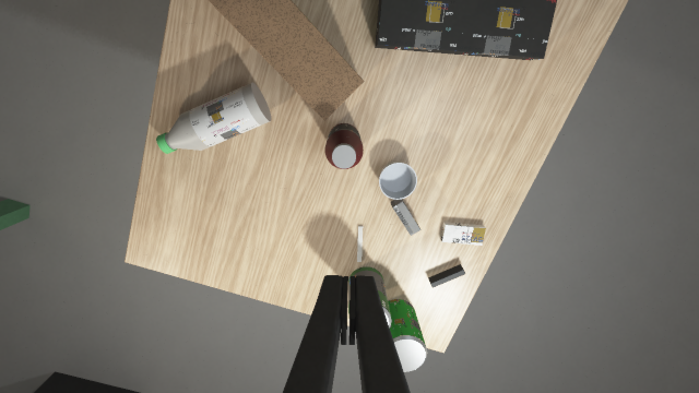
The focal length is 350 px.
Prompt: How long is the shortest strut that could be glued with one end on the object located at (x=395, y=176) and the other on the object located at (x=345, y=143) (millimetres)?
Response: 50

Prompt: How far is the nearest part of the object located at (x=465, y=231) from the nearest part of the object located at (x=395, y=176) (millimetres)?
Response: 92

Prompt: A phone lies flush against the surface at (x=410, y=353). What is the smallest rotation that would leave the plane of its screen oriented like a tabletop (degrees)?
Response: 0

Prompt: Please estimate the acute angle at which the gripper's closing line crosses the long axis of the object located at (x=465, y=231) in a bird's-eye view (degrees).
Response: 5

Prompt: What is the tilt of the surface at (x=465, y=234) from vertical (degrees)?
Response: 90

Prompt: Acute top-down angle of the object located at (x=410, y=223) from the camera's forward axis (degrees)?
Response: 31

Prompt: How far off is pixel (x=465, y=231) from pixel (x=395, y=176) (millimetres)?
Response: 160

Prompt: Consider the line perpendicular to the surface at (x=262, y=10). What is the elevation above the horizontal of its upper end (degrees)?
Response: 90

